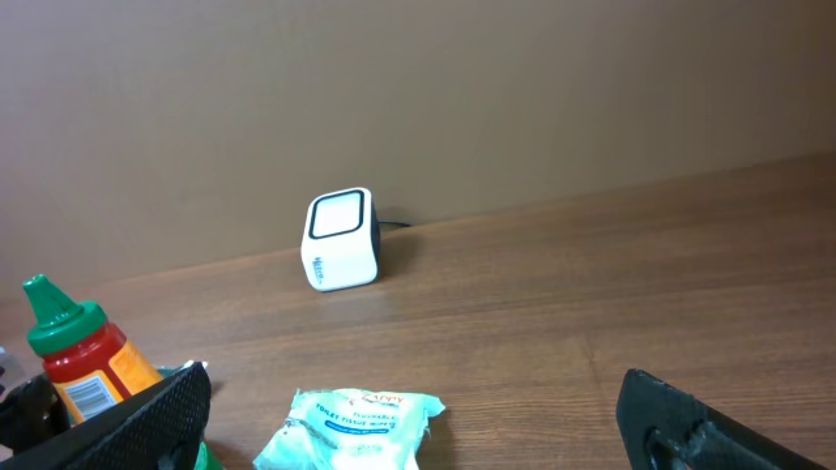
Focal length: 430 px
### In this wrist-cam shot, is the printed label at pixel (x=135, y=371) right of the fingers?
No.

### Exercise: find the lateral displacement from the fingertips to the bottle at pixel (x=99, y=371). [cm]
That's 19.9 centimeters to the left.

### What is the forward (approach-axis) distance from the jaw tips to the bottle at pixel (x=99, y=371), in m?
The bottle at pixel (x=99, y=371) is 0.132 meters ahead.

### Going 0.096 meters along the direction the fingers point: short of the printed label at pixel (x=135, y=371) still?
Yes.

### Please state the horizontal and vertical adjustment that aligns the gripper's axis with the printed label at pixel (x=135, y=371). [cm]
The gripper should go 19.0 centimeters to the left and 13.2 centimeters down.

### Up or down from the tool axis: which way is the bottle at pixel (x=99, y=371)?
For pointing at the bottle at pixel (x=99, y=371), the required vertical shift in the tool frame is down.

